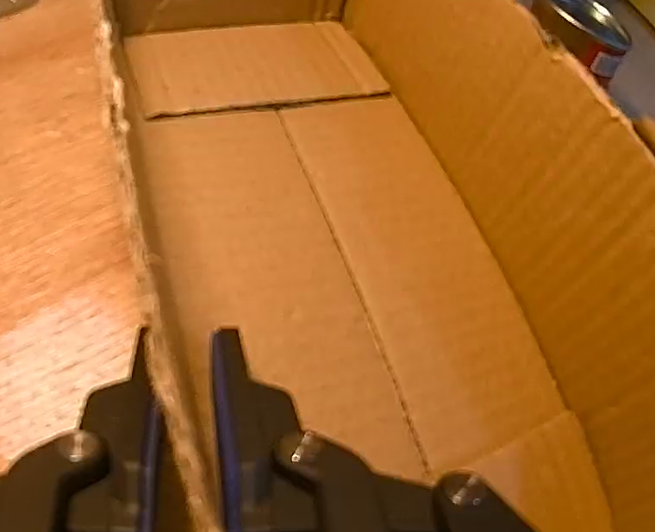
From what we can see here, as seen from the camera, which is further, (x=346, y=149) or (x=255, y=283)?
(x=346, y=149)

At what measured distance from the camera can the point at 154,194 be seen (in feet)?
0.519

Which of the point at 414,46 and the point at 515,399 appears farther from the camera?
the point at 414,46

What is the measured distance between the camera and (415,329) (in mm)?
157

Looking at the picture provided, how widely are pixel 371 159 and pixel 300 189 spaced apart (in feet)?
0.107

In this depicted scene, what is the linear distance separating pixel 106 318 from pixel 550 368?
0.451 feet

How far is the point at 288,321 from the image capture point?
14.7cm

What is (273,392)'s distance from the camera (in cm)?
9.9

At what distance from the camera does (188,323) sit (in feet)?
0.454

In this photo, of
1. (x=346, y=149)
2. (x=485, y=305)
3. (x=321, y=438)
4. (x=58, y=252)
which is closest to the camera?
(x=321, y=438)

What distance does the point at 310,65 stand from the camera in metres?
0.212

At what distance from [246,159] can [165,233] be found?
4.2cm

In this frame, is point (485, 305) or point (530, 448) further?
point (485, 305)

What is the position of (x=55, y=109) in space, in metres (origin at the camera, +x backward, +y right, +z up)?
(-0.171, -0.099, 0.058)

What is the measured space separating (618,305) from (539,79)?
2.77 inches

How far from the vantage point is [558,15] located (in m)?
0.206

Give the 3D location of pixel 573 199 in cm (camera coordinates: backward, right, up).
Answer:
(-14.7, 7.6, 1.7)

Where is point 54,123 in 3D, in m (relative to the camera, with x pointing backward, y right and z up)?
(-0.167, -0.096, 0.051)

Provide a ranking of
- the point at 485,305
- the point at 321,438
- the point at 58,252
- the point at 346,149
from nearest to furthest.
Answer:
the point at 321,438
the point at 58,252
the point at 485,305
the point at 346,149

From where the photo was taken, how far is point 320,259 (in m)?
0.162

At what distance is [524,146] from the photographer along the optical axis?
16.1 cm

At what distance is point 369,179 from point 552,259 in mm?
70

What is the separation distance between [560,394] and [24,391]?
0.157m
